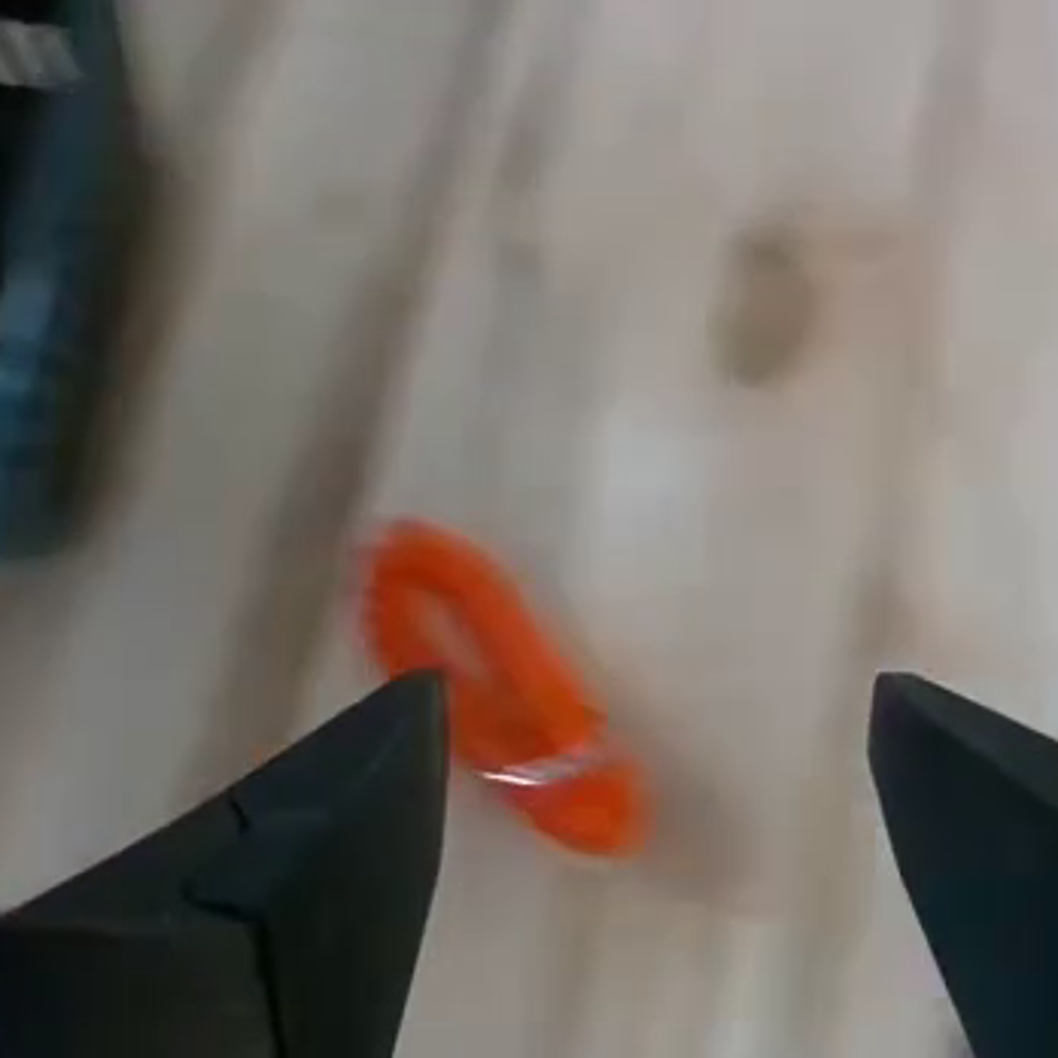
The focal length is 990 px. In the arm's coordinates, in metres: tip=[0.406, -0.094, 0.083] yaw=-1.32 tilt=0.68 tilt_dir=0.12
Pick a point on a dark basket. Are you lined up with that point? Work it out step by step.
Dark basket: at (7, 65)
Where the gripper would land if lowered straight down: (597, 778)
Error right in the image ≈ -0.106 m
Error up in the image ≈ 0.124 m
Image right, in the arm's axes = (cos(yaw), sin(yaw)) = (cos(-1.32), sin(-1.32)) = (0.248, -0.969)
Image up, in the arm's axes = (-sin(yaw), cos(yaw)) = (0.969, 0.248)
Move = error right × image right + error up × image up = -0.106 × (0.248, -0.969) + 0.124 × (0.969, 0.248) = (0.094, 0.133) m
Target = tip + move = (0.406, -0.094) + (0.094, 0.133) = (0.500, 0.039) m
Distance to move = √(0.094² + 0.133²) = 0.163 m
Lined up (within 0.02 m)? 0.163 ≥ 0.02, so no
